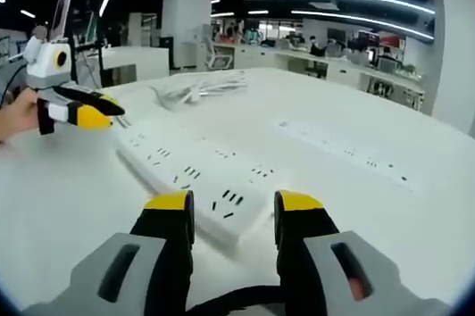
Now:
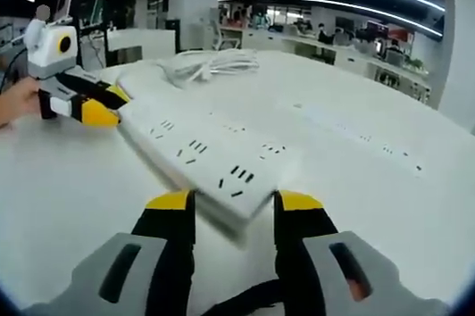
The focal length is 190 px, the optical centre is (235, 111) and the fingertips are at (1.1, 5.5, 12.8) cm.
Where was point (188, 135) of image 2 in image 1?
[183, 161]
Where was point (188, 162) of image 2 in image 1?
[183, 187]
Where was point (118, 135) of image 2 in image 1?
[116, 159]
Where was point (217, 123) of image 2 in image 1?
[209, 148]
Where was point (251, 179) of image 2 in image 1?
[241, 202]
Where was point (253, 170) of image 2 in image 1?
[242, 193]
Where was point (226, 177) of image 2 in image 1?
[218, 200]
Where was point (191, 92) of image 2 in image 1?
[182, 115]
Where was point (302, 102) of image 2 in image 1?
[289, 119]
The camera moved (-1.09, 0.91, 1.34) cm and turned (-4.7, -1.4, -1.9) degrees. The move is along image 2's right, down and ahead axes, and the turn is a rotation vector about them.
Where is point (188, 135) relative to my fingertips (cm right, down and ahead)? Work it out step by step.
Match in image 1: (183, 161)
Lens distortion: small
Corrected for the turn = (183, 161) rotated by (4.7, 1.4, 1.9) degrees = (187, 143)
Shift in y = 143 - 135 = 8 px, too small to triangulate
Estimated depth ≈ 17.7 cm
Right of the camera = (x - centre x) × depth / focal length = (188 - 235) × 17.7 / 190 = -4.4 cm
Down from the camera = (y - centre y) × depth / focal length = (135 - 111) × 17.7 / 190 = 2.2 cm
Offset = (right, down, depth) - fingertips = (-4.4, 2.2, 17.7) - (1.1, 5.5, 12.8) = (-5.5, -3.3, 4.9) cm
Would closing now pinch that exact spot? no
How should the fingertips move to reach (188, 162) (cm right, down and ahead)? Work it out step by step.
Match in image 1: (183, 187)
Lens distortion: small
Corrected for the turn = (183, 187) rotated by (4.7, 1.4, 1.9) degrees = (187, 167)
Shift in y = 167 - 162 = 5 px, too small to triangulate
Estimated depth ≈ 14.7 cm
Right of the camera ≈ -3.8 cm
Down from the camera ≈ 4.1 cm
Offset = (right, down, depth) - fingertips = (-3.8, 4.1, 14.7) - (1.1, 5.5, 12.8) = (-4.9, -1.4, 1.9) cm
Would closing now pinch that exact spot? no
